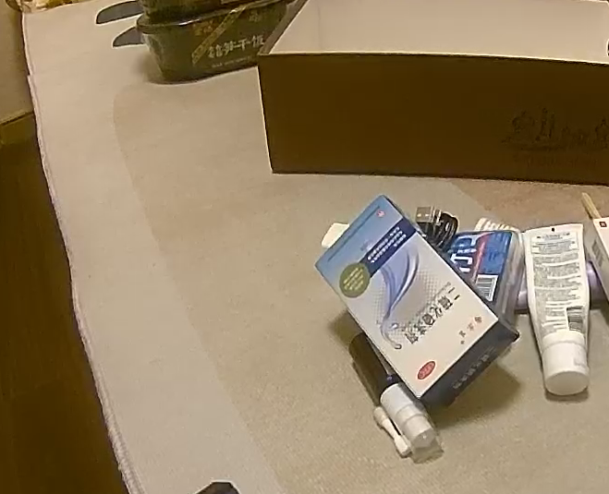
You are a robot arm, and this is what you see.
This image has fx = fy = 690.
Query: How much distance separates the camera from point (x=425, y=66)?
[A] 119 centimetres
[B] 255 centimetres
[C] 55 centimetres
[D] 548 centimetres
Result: C
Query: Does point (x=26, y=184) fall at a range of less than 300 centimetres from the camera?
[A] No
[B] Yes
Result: B
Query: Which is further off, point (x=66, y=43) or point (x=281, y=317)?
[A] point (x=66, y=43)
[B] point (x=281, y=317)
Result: A
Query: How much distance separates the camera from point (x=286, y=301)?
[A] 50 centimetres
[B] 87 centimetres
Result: A
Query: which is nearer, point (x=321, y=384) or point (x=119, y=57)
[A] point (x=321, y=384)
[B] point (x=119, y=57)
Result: A
